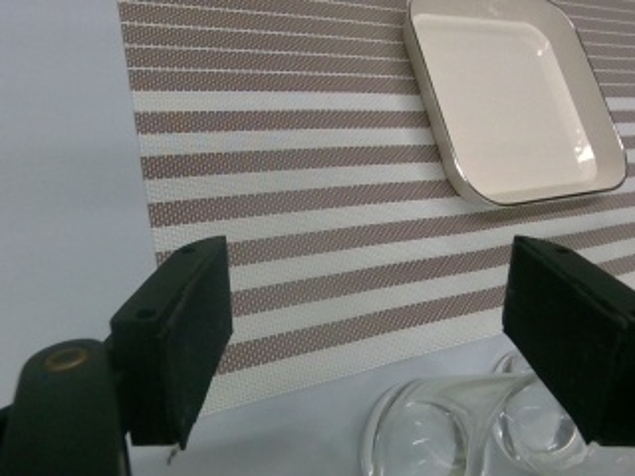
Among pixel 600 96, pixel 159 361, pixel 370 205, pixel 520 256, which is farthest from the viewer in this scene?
pixel 600 96

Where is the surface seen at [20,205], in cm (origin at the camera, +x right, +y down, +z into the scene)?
(-12.0, -1.3, 17.5)

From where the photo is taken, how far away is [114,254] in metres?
0.182

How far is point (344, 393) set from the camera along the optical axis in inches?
7.88

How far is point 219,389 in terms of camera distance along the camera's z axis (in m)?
0.182

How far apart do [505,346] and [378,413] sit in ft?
0.288

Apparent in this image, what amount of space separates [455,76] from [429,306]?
6.13 inches

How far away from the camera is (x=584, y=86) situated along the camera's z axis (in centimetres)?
31.0

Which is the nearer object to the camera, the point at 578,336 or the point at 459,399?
the point at 578,336

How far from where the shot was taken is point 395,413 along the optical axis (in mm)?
206

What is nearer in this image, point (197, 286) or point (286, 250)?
point (197, 286)

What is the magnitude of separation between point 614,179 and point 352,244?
202mm

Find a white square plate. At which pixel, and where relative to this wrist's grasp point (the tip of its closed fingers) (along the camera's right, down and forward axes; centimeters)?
(512, 96), offset (12.4, -10.6, 18.3)

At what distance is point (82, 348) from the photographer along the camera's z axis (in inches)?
2.64

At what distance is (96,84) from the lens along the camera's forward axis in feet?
0.652

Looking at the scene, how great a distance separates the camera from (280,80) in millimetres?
234

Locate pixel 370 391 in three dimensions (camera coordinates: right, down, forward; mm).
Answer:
(25, 73, 205)

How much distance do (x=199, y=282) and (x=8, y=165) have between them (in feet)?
0.481
